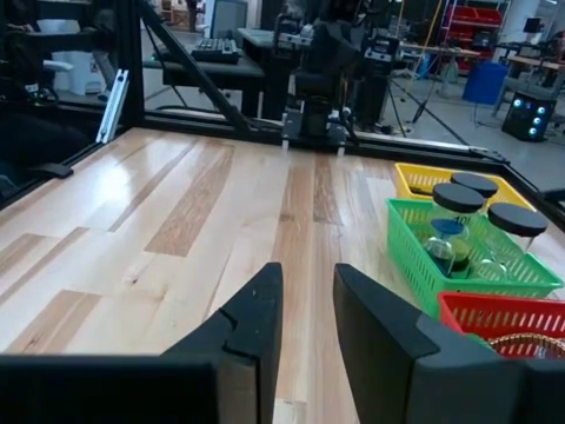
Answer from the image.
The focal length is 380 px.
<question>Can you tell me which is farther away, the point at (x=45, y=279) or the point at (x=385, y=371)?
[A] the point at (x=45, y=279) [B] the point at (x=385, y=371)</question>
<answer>A</answer>
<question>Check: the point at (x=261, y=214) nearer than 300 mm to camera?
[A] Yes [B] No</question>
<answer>B</answer>
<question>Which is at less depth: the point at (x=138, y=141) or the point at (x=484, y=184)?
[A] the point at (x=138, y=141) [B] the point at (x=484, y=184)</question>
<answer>B</answer>
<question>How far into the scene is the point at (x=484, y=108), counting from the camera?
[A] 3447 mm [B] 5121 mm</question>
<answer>B</answer>
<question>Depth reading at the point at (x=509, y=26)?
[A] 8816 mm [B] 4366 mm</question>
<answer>B</answer>
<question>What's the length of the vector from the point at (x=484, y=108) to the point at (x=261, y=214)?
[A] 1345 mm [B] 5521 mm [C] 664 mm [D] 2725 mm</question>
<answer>B</answer>
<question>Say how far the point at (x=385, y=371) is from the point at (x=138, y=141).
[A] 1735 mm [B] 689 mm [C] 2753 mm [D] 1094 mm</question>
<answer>B</answer>
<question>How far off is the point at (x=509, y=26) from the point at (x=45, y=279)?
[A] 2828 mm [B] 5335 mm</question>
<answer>B</answer>
